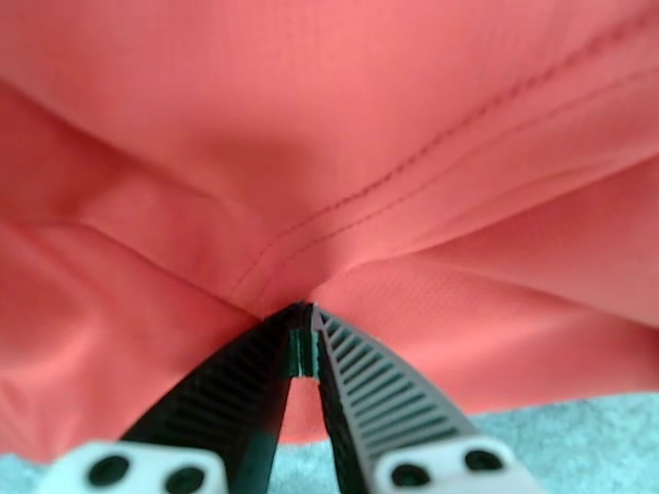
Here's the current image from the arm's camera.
In this image, the depth of pixel (451, 250) is roughly 12.0 cm.
Looking at pixel (391, 336) and pixel (621, 418), the one further back is pixel (621, 418).
Looking through the camera, pixel (391, 220) is about 11.4 cm away.
